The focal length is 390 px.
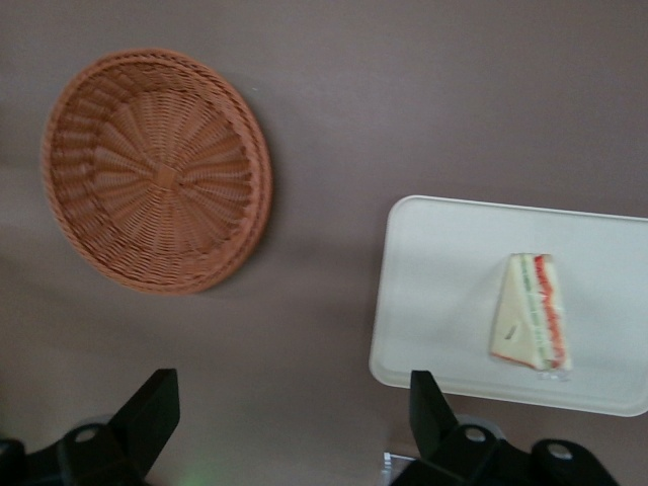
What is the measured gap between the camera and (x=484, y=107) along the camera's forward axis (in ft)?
1.54

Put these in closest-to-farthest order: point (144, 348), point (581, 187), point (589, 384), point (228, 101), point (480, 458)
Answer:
point (480, 458) → point (228, 101) → point (581, 187) → point (589, 384) → point (144, 348)

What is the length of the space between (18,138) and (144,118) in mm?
195

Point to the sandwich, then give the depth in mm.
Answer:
(530, 324), 440 mm

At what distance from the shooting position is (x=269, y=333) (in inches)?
22.07

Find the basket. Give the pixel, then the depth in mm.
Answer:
(157,182), 517 mm

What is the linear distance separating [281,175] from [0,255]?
44.4 centimetres

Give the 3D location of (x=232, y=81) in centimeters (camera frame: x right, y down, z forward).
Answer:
(-11.9, -21.0, 49.2)

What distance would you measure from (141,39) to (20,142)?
0.23 meters

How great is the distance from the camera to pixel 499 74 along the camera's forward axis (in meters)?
0.46

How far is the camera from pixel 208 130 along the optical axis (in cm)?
49.4

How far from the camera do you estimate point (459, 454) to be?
96mm

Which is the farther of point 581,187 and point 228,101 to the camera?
point 581,187

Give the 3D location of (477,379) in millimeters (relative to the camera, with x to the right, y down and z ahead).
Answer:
(208, 181, 541)

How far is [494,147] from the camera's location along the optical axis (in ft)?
1.56

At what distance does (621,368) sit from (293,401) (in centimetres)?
44.9

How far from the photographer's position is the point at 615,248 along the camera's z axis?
1.593 ft

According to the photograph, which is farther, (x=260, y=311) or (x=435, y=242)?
(x=260, y=311)

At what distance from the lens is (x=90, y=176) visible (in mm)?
522
